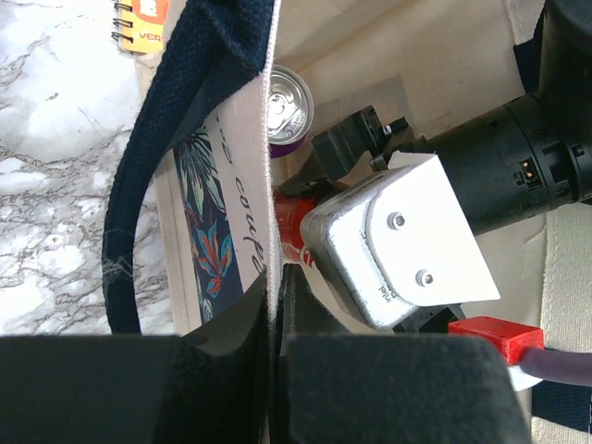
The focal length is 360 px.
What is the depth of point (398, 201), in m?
0.103
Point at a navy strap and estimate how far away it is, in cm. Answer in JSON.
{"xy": [231, 25], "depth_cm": 9.1}
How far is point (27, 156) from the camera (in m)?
0.276
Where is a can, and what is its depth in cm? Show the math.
Pixel: (290, 110)
Opposite edges: (289, 152), (292, 71)
Apparent size = sqrt((292 - 289)**2 + (152 - 71)**2) = 81 px
Physical size ~ 5.5 cm
Distance from the camera = focal length * physical size / apparent size = 360 * 5.5 / 81 = 24.4 cm
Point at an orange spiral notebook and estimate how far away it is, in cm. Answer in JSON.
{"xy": [139, 20], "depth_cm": 30.1}
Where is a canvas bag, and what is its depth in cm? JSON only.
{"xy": [432, 62], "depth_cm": 22.2}
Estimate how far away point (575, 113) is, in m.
0.126
